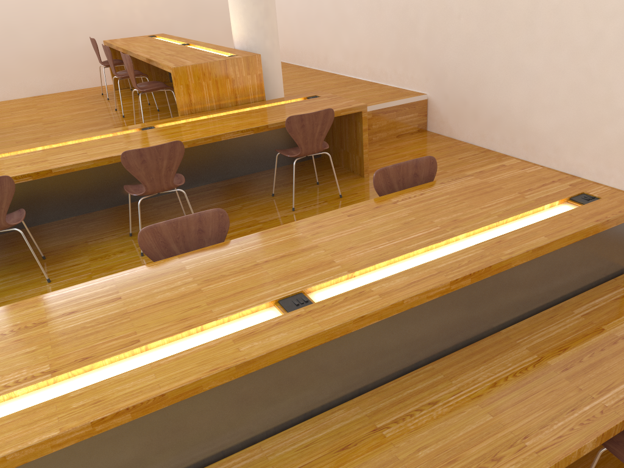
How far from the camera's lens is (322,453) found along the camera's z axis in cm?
160

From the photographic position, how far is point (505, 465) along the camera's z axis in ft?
4.97

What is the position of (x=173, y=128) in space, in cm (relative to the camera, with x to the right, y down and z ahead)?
(-102, -77, 398)

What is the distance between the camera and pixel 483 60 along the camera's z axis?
15.5 ft

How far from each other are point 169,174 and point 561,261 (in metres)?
2.33

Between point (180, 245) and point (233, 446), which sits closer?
point (233, 446)

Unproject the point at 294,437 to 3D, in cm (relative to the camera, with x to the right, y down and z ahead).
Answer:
(-5, 63, 166)

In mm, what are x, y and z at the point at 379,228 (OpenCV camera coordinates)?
(279, -21, 2222)

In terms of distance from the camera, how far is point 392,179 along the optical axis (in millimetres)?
2661

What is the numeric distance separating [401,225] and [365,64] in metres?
4.51

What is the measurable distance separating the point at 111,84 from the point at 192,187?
373cm

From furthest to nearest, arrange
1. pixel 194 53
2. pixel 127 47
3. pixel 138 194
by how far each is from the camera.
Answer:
pixel 127 47, pixel 194 53, pixel 138 194

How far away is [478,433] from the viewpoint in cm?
163

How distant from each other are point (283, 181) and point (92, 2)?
4.36 meters

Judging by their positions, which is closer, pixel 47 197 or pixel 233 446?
pixel 233 446

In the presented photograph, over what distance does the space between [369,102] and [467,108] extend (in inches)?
36.8

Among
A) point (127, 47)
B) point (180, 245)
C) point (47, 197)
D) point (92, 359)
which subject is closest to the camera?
point (92, 359)

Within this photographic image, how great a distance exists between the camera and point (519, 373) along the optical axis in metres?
1.84

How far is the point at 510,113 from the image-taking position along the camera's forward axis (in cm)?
461

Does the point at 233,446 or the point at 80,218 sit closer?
the point at 233,446

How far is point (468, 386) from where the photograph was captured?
1.81 metres

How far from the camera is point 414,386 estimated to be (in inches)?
72.0

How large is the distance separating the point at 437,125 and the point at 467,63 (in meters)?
0.74
